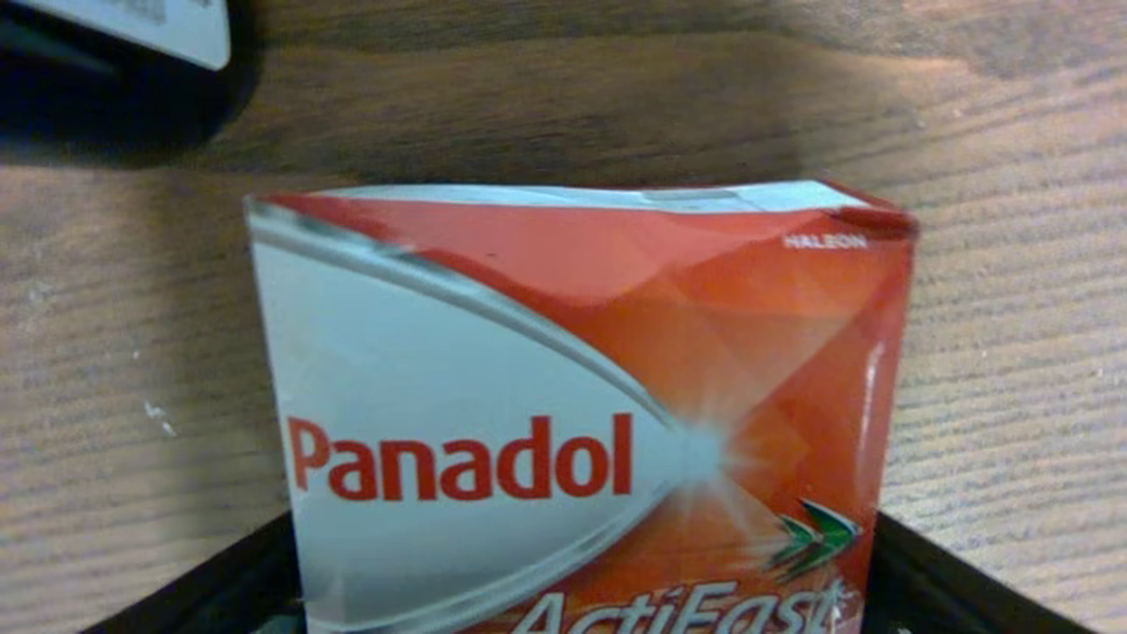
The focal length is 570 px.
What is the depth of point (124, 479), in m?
0.096
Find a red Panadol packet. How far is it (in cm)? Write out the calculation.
Pixel: (585, 363)
Edges: (279, 407), (888, 407)
Apparent span = 888 - 279 = 609 px
Actual span ≈ 6.6 cm
Depth = focal length × actual span / apparent span = 570 × 6.6 / 609 = 6.2 cm
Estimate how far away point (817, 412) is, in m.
0.061
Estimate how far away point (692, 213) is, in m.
0.062
